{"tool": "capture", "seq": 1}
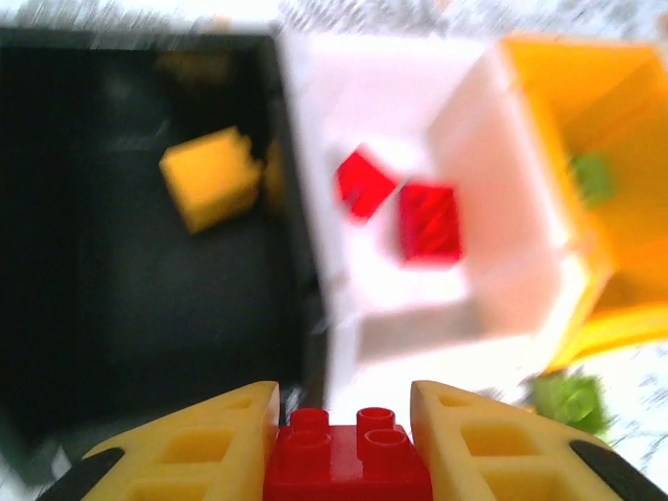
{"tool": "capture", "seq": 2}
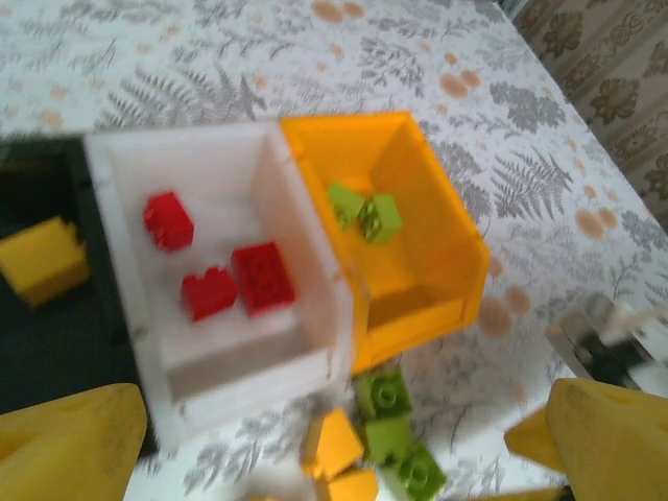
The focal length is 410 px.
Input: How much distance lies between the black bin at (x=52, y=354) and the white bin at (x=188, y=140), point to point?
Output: Between the black bin at (x=52, y=354) and the white bin at (x=188, y=140), the distance is 0.156 m.
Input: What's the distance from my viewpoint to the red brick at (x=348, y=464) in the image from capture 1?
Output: Seen from the camera, the red brick at (x=348, y=464) in the image from capture 1 lies at a depth of 0.075 m.
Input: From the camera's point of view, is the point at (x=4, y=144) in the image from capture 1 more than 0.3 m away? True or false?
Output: False.
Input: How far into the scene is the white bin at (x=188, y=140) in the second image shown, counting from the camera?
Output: The camera is separated from the white bin at (x=188, y=140) in the second image shown by 0.258 m.
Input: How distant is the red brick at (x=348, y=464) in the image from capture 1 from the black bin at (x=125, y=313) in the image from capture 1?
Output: The vector from the black bin at (x=125, y=313) in the image from capture 1 to the red brick at (x=348, y=464) in the image from capture 1 has a length of 0.172 m.
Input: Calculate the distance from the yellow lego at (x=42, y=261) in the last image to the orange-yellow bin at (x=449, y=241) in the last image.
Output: The distance of the yellow lego at (x=42, y=261) in the last image from the orange-yellow bin at (x=449, y=241) in the last image is about 0.279 m.
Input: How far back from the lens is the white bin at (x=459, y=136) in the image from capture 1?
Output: The white bin at (x=459, y=136) in the image from capture 1 sits 0.250 m from the camera.
